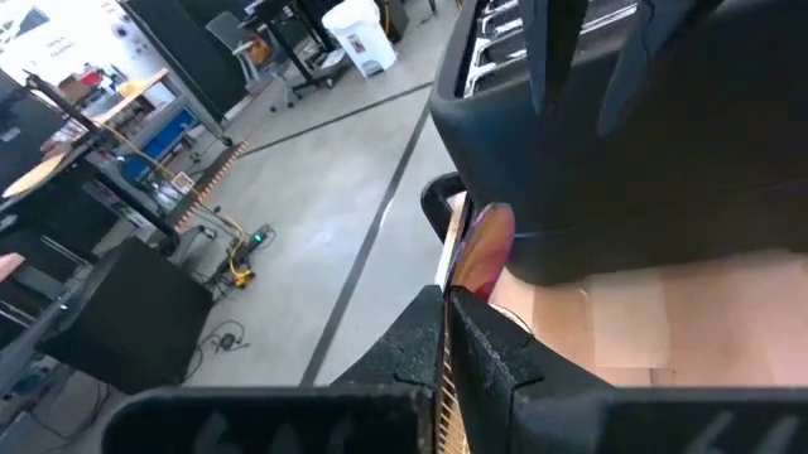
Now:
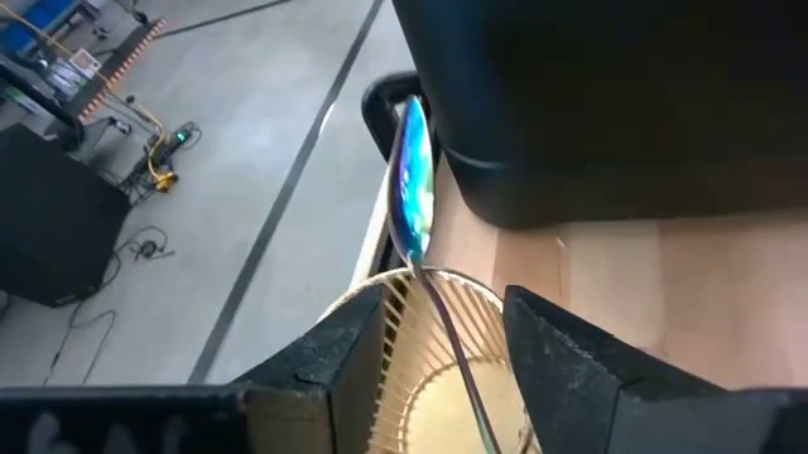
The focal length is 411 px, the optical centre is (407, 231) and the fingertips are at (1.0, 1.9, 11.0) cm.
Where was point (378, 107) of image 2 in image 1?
[433, 201]
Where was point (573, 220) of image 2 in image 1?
[593, 272]
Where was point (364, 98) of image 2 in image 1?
[422, 194]
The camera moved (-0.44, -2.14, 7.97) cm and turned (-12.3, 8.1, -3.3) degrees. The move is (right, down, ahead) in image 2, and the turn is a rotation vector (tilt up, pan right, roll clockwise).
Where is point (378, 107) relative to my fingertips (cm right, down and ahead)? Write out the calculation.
Match in image 1: (433, 201)
Lens distortion: small
With the camera's turn undone = (433, 201) rotated by (12.3, -8.1, 3.3) degrees = (379, 109)
Disparity in y = 109 - 107 = 2 px, too small to triangulate
Depth ≈ 33.3 cm
Right of the camera = (x - centre x) × depth / focal length = (378 - 407) × 33.3 / 411 = -2.3 cm
Down from the camera = (y - centre y) × depth / focal length = (107 - 231) × 33.3 / 411 = -10.0 cm
From the fingertips = (right, down, depth) - fingertips = (-2.3, -10.0, 33.3) - (1.0, 1.9, 11.0) = (-3.3, -11.9, 22.3) cm
Between the fingers? no
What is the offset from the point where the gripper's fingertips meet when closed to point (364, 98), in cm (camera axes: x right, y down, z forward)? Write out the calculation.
Match in image 1: (422, 194)
Lens distortion: small
With the camera's turn undone = (422, 194) rotated by (12.3, -8.1, 3.3) degrees = (368, 101)
Disparity in x = 368 - 364 = 4 px, too small to triangulate
Depth ≈ 33.6 cm
Right of the camera = (x - centre x) × depth / focal length = (364 - 407) × 33.6 / 411 = -3.5 cm
Down from the camera = (y - centre y) × depth / focal length = (98 - 231) × 33.6 / 411 = -10.9 cm
From the fingertips = (right, down, depth) - fingertips = (-3.5, -10.9, 33.6) - (1.0, 1.9, 11.0) = (-4.5, -12.8, 22.6) cm
Between the fingers? no
